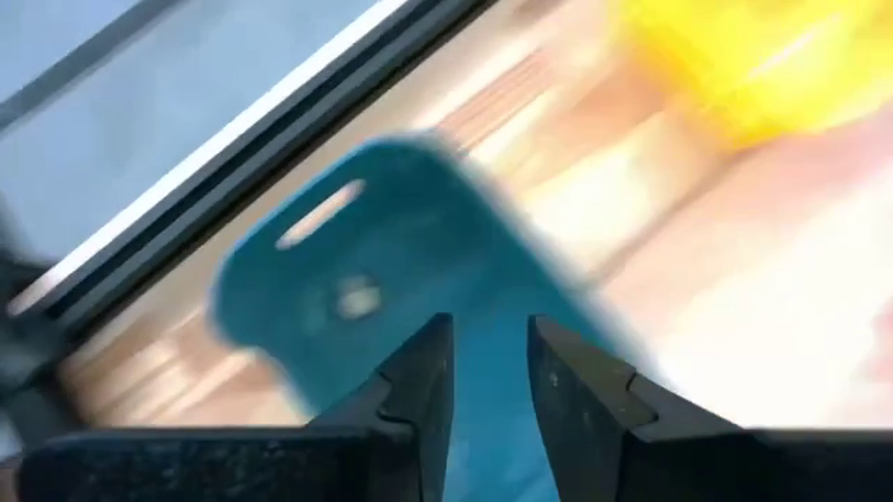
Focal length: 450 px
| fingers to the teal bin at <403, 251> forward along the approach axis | 10 centimetres |
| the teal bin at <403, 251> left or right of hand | left |
